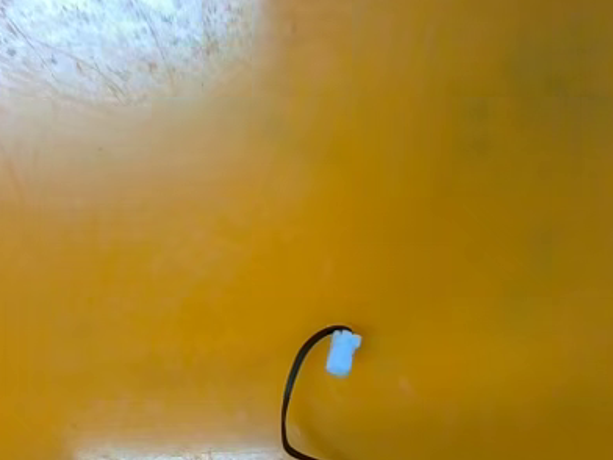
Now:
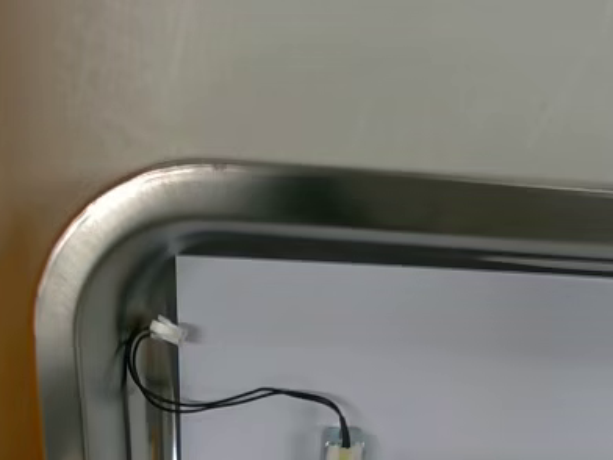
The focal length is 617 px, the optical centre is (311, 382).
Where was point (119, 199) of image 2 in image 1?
out of view
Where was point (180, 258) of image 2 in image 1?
out of view
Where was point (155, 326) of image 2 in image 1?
out of view
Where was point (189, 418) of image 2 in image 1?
out of view
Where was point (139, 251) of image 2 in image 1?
out of view
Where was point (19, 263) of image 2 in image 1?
out of view
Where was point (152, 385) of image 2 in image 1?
out of view
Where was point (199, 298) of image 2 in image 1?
out of view
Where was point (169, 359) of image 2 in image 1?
out of view
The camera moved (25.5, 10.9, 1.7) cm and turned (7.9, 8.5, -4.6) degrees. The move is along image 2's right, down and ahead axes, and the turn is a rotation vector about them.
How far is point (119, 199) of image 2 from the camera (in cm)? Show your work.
Same point in image 1: out of view, so can't triangulate
Estimated depth: about 12.4 cm
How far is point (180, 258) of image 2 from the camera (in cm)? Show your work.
Same point in image 1: out of view, so can't triangulate
Estimated depth: about 15.1 cm
